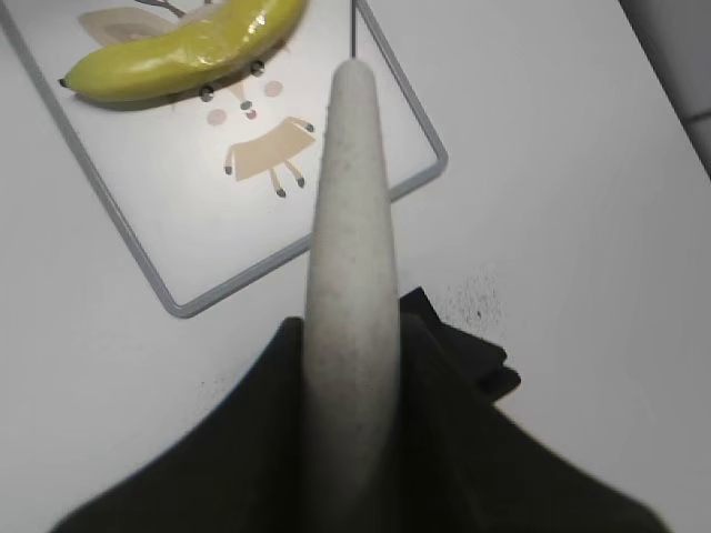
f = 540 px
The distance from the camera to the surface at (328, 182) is 12.2 cm.
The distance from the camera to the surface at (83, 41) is 36.5 cm.
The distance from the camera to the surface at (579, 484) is 6.3 cm.
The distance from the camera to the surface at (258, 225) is 37.6 cm.
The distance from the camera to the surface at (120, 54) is 33.7 cm.
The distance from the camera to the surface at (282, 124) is 37.8 cm.
